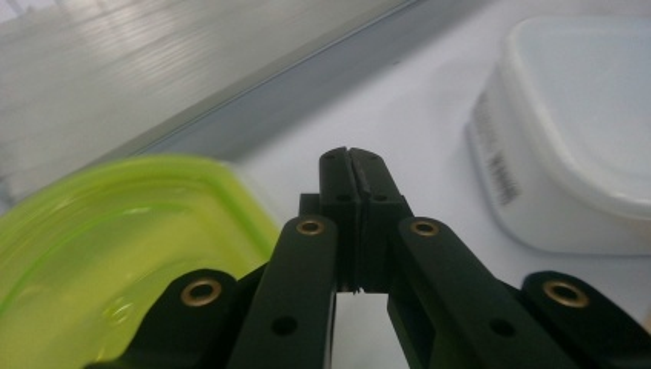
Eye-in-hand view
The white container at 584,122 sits 5.3 inches from the camera.
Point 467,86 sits 9.2 inches from the camera.
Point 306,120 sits 8.4 inches from the camera.
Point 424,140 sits 8.2 inches from the camera.
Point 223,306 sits 2.3 inches from the camera.
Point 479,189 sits 7.5 inches from the camera.
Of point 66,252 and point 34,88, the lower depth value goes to point 66,252.
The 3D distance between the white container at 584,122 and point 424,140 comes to 3.4 inches.
